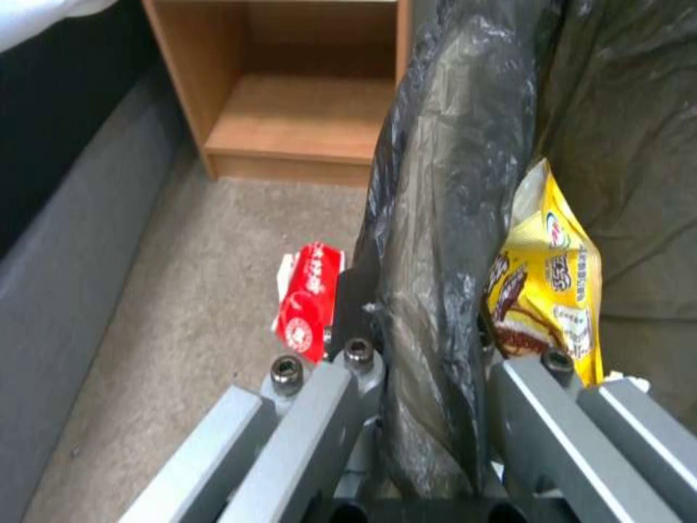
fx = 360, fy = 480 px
please estimate depth for point 329,256
Report lengths in cm. Digits only.

61.7

Range to point 594,496 (cm)? Digits only.

6.7

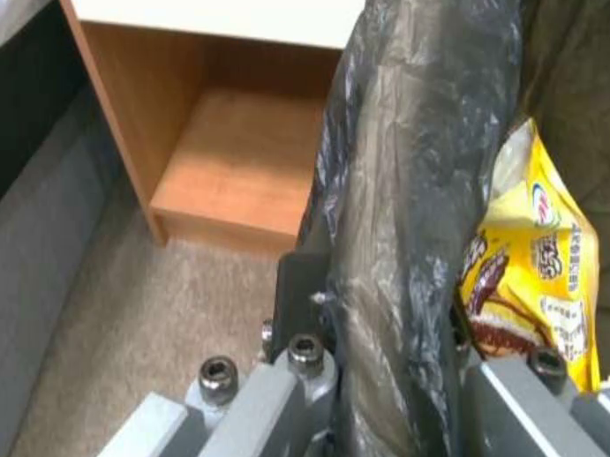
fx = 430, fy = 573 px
please estimate depth for point 553,198
Report lengths in cm. Digits only.

23.1

Range to point 69,404 (cm)? Digits only.

53.4

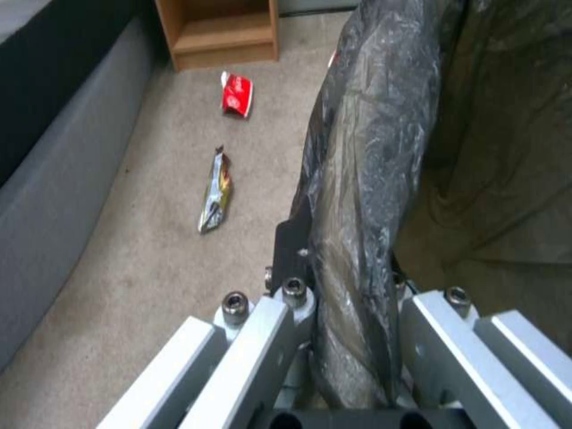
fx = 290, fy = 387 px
please estimate depth for point 165,185
Report lengths in cm. Digits only.

81.3

Range to point 246,28 (cm)? Digits only.

115.6

